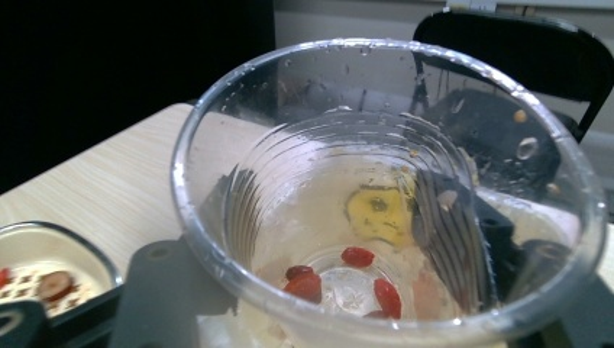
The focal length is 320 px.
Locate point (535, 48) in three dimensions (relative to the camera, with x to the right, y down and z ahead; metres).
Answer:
(0.504, -0.276, 0.689)

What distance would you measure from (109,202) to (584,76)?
36.51 inches

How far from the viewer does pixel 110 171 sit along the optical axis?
1.613ft

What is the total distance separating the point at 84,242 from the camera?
0.208 metres

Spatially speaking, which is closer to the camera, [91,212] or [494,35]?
[91,212]

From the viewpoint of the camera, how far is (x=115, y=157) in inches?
20.56

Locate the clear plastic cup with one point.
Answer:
(384, 202)

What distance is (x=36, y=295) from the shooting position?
0.654ft

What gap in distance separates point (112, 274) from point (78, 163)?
41.5 cm

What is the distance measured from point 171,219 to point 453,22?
2.542 ft

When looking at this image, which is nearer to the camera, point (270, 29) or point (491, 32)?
point (491, 32)

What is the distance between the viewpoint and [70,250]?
0.211 meters

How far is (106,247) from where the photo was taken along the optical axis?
374 mm

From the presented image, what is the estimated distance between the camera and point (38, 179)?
48.6 centimetres

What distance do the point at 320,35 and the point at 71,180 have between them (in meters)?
1.290

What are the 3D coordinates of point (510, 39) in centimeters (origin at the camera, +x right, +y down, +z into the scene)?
(46.4, -30.4, 71.0)

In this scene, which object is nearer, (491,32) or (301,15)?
(491,32)

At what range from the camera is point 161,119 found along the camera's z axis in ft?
2.035
